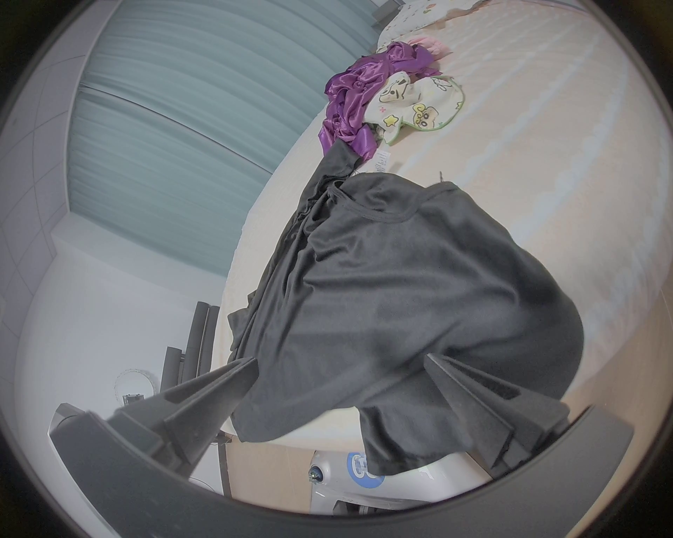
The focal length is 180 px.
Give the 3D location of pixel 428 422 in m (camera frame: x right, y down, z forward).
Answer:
(0.062, 0.102, 0.090)

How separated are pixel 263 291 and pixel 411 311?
0.319m

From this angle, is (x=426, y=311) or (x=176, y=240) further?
(x=176, y=240)

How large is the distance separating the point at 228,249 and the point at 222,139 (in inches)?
50.66

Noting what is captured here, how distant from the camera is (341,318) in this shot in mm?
179

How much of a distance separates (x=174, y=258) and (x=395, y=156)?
9.116 ft

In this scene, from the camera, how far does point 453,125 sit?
158mm

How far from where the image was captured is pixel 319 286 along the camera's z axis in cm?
22.9

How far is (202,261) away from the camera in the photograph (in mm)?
2075

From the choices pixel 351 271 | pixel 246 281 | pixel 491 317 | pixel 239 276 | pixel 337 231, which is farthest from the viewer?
pixel 239 276

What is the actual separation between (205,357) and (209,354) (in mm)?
55

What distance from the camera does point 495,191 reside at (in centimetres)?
10.9

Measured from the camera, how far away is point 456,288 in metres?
0.112

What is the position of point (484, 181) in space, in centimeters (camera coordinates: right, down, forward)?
(12.6, -7.4, 11.8)

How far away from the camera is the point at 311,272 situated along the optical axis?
0.819 feet

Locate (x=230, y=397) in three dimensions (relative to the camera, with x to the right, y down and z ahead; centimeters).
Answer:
(-4.6, 5.6, 6.3)

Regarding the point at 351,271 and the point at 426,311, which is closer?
the point at 426,311

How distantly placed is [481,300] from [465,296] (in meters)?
0.011

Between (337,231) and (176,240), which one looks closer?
(337,231)

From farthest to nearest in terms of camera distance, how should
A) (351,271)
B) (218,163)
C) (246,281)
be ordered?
1. (218,163)
2. (246,281)
3. (351,271)

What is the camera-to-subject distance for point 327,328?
18.9 centimetres

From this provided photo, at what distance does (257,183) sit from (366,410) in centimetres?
184.2

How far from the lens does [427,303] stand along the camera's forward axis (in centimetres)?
12.3
